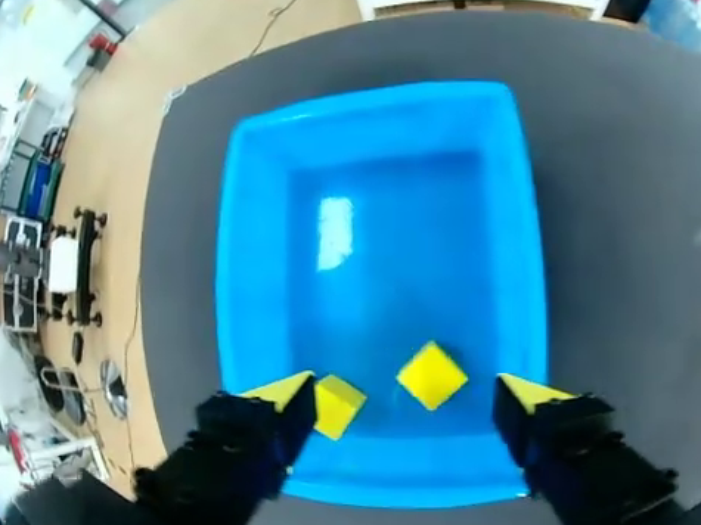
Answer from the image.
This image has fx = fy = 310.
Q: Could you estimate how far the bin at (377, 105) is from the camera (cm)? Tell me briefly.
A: In camera coordinates, the bin at (377, 105) has a depth of 15.7 cm.
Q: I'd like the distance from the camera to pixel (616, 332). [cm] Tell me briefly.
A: In camera coordinates, pixel (616, 332) has a depth of 16.0 cm.
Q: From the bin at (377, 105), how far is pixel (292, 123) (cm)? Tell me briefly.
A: The distance separating the bin at (377, 105) and pixel (292, 123) is roughly 5.2 cm.
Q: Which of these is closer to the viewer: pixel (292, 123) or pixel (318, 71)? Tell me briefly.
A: Between pixel (292, 123) and pixel (318, 71), the one that comes first in depth is pixel (292, 123).
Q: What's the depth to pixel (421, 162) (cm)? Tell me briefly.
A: From the lens, pixel (421, 162) is about 21.2 cm away.
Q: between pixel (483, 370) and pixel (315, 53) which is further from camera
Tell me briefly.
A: In this photo, of pixel (483, 370) and pixel (315, 53), the more distant one is pixel (315, 53).
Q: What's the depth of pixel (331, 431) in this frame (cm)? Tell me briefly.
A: In this image, the depth of pixel (331, 431) is roughly 16.2 cm.
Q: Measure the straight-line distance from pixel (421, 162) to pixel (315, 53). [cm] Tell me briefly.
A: The Euclidean distance from pixel (421, 162) to pixel (315, 53) measures 17.2 cm.
